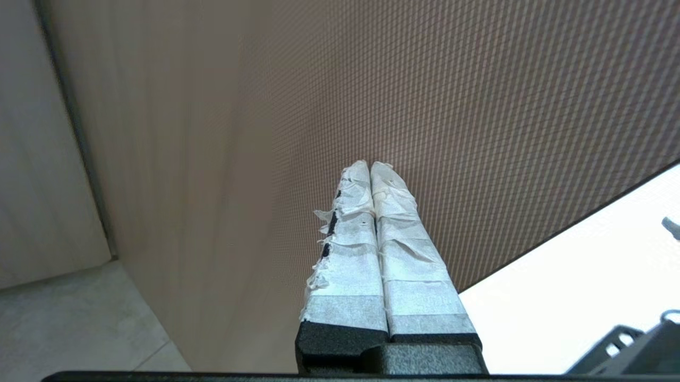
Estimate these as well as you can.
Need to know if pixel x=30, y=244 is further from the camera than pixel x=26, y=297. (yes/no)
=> No
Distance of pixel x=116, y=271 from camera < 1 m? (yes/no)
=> Yes
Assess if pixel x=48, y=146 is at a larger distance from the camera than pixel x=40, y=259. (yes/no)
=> No
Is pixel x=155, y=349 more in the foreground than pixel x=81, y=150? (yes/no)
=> No
